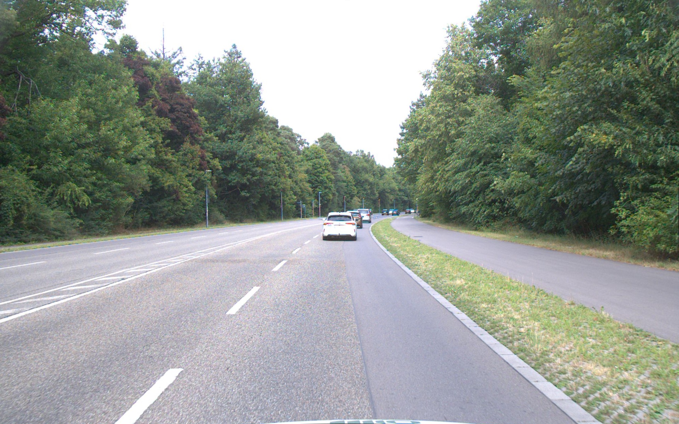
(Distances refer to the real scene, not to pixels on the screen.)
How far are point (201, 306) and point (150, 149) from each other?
30.8 metres

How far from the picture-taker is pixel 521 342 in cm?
661

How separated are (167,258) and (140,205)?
28.8 metres

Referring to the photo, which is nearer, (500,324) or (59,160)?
(500,324)

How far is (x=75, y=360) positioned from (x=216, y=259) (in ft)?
38.9

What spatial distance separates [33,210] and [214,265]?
57.2ft

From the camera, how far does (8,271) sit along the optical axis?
14046 millimetres

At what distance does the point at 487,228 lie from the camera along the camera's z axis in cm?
3681

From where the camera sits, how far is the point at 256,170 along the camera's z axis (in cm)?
6779

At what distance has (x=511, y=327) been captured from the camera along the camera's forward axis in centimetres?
745

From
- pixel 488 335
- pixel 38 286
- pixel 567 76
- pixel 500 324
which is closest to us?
pixel 488 335

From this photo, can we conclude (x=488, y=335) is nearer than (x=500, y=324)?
Yes

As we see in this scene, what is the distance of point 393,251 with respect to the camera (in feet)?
71.5

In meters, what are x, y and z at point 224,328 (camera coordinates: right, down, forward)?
(-1.53, 1.45, 7.24)

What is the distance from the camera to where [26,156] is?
102ft

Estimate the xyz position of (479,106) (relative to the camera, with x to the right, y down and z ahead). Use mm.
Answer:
(9549, -6963, 40673)

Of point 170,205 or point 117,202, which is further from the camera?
point 170,205

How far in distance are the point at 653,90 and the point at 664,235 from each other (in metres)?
3.74

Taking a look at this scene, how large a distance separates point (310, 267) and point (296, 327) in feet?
25.1

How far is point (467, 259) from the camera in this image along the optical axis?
16865mm

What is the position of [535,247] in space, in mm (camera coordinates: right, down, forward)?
(7181, 1394, 21537)

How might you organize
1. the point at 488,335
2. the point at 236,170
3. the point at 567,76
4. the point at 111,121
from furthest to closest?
the point at 236,170 → the point at 111,121 → the point at 567,76 → the point at 488,335

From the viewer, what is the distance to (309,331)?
7164mm
